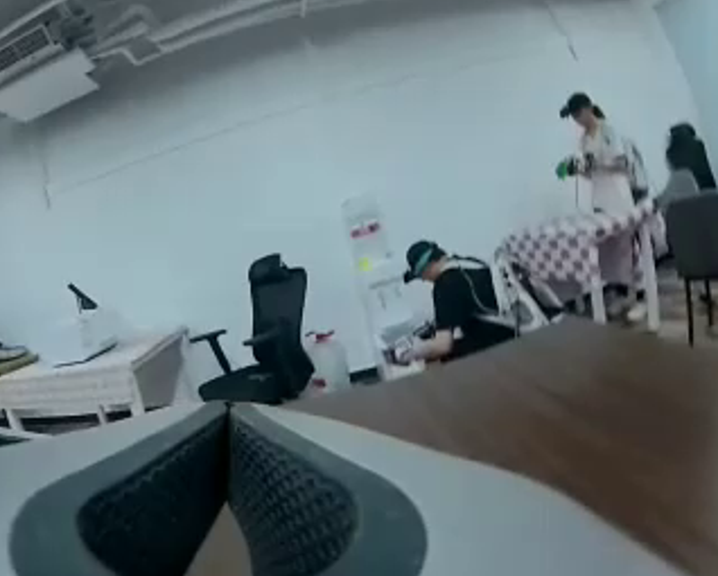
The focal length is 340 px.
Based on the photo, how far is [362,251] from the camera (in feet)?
7.770

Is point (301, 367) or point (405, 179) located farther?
point (405, 179)

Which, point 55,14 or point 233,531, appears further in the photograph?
point 55,14

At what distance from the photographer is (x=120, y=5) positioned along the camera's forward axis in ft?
4.997

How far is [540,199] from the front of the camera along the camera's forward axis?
2.741 metres

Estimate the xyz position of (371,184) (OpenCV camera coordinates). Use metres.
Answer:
(0.113, -0.752, 2.503)

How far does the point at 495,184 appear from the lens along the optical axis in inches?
104.92

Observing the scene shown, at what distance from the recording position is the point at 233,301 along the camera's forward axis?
240.1cm

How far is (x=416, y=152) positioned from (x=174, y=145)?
1.874 m

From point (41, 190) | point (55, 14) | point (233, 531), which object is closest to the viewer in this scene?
point (233, 531)

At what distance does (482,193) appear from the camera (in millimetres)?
2651

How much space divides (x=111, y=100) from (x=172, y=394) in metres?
2.555

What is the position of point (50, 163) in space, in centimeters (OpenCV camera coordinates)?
(-259.4, -105.7, 200.7)

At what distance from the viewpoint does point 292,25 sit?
2.305 m

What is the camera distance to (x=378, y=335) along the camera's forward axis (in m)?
2.390

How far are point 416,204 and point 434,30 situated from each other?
1516 mm

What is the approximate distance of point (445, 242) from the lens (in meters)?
2.628

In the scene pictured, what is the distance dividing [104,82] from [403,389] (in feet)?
10.532

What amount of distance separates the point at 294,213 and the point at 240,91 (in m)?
1.080

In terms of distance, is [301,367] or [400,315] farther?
[400,315]

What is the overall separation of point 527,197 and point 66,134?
3.910 m

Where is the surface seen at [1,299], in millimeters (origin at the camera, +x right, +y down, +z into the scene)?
(-3191, 229, 2011)

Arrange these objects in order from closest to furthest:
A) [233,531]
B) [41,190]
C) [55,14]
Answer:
[233,531] → [55,14] → [41,190]
